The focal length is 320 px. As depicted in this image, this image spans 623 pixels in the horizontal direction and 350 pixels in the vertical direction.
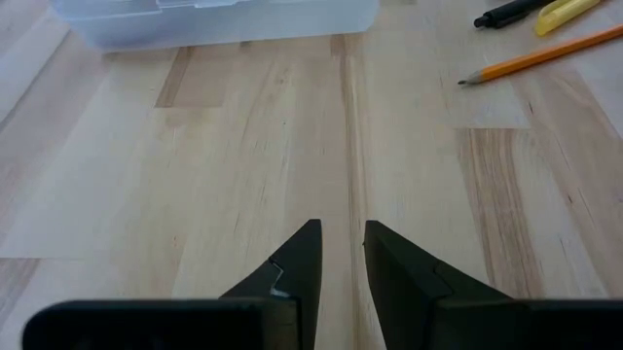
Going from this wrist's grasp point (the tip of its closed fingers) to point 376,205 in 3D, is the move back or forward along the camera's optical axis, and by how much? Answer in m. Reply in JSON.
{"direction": "forward", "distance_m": 0.045}

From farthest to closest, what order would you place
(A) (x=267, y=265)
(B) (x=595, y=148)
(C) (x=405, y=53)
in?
(C) (x=405, y=53)
(B) (x=595, y=148)
(A) (x=267, y=265)

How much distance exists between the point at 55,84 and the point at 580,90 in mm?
338

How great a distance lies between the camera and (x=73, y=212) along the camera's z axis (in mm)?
159

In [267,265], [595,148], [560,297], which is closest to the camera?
[267,265]

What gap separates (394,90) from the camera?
0.20 metres

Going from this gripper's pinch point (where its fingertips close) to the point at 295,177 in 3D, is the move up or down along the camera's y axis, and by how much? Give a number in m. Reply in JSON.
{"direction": "up", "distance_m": 0.020}

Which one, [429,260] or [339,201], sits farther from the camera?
[339,201]

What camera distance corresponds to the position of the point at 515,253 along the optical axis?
0.14m

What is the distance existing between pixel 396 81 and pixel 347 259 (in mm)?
121

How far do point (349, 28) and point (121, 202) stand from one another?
185 mm

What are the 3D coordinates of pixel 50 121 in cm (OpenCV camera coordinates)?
(-16.4, -3.6, 19.4)

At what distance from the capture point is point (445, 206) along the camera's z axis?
0.15m

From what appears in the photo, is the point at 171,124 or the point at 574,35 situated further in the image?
the point at 574,35

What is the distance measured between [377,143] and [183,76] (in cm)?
13.8

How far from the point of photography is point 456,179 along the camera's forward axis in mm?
160

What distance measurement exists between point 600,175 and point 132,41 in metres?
0.29

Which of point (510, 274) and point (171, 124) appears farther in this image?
point (171, 124)

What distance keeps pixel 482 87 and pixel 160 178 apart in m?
0.20

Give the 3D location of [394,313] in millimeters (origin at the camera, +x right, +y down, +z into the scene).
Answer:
(19, 33, 76)

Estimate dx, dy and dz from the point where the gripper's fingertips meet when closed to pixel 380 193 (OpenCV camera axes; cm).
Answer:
(2.3, -1.1, 4.8)

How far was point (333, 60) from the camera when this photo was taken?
0.701ft

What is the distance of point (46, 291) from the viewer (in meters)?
0.14

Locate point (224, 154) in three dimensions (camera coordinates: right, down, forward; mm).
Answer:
(-50, -13, 175)

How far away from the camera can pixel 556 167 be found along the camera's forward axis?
161 millimetres

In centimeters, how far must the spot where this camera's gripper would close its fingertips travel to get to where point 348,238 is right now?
3.8

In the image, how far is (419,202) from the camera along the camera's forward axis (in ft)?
0.51
